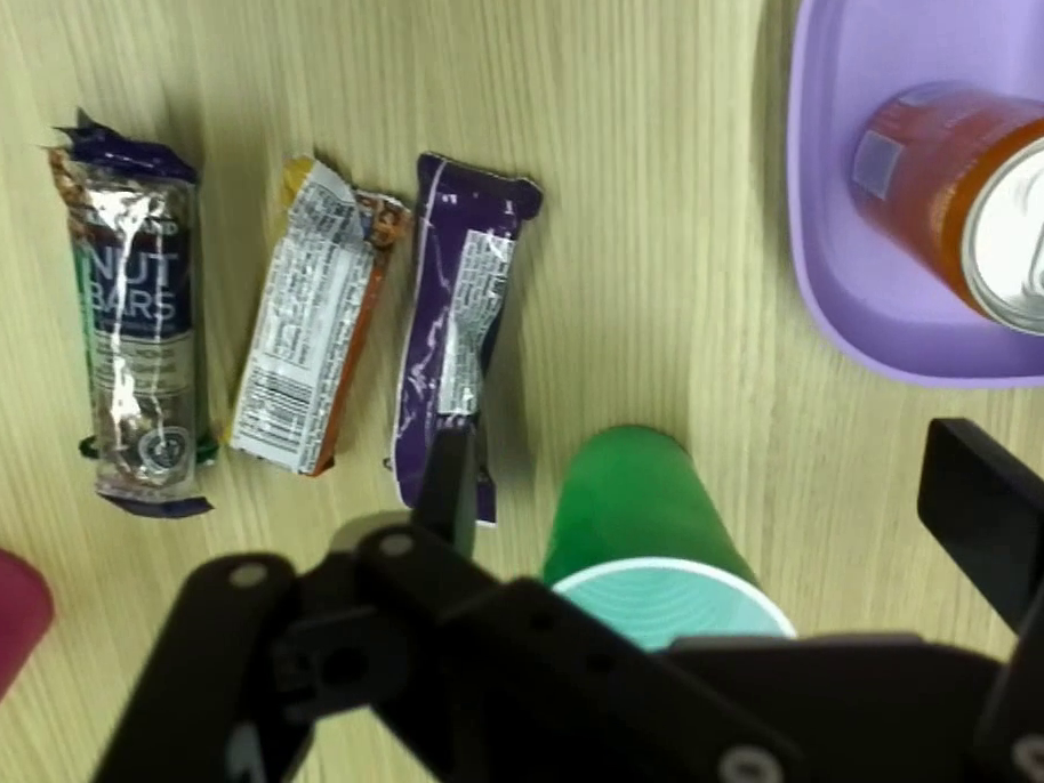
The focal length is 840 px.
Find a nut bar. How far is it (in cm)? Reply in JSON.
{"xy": [142, 325], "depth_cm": 30.7}
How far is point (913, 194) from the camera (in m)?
0.243
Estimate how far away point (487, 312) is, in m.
0.318
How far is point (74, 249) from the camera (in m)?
0.299
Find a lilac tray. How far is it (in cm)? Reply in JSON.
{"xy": [889, 354], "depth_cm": 31.8}
